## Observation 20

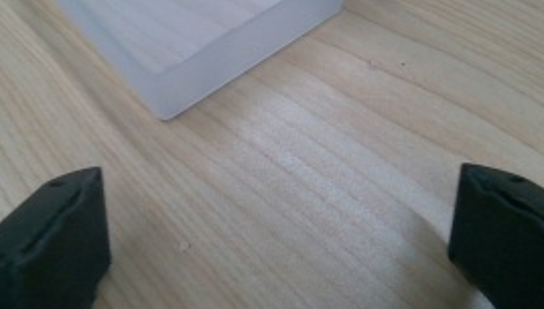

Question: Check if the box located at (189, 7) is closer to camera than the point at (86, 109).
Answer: nope

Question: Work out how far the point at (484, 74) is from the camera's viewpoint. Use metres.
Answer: Along the camera's viewing axis, the point at (484, 74) is 0.131 m out.

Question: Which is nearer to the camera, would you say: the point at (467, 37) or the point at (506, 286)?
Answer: Comparing the point at (467, 37) with the point at (506, 286), the nearer to the camera is the point at (506, 286).

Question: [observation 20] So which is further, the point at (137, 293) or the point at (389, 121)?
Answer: From the camera's viewpoint, the farther of the point at (137, 293) and the point at (389, 121) is the point at (389, 121).

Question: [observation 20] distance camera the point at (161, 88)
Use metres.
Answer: The distance from the camera to the point at (161, 88) is 0.106 m.

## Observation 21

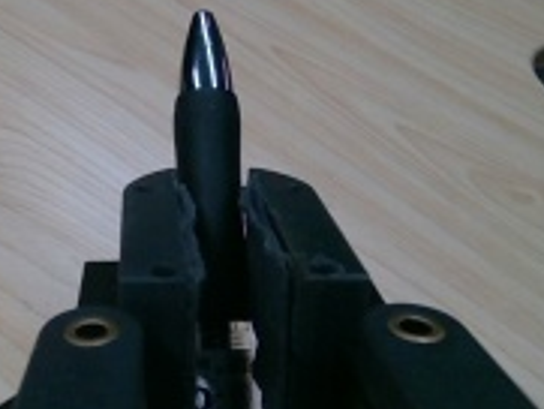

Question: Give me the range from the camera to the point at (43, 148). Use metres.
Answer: The camera is separated from the point at (43, 148) by 0.280 m.

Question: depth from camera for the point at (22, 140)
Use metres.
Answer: The point at (22, 140) appears at a camera distance of 0.282 m.

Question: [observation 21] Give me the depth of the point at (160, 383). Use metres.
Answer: From the lens, the point at (160, 383) is about 0.073 m away.

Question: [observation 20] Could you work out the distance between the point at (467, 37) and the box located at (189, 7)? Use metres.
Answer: The vector from the point at (467, 37) to the box located at (189, 7) has a length of 0.086 m.

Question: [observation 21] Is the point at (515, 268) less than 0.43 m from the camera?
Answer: yep

